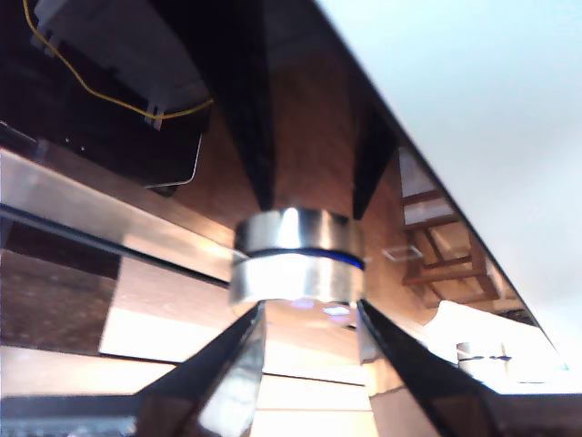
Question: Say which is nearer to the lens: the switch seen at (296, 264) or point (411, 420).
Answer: point (411, 420)

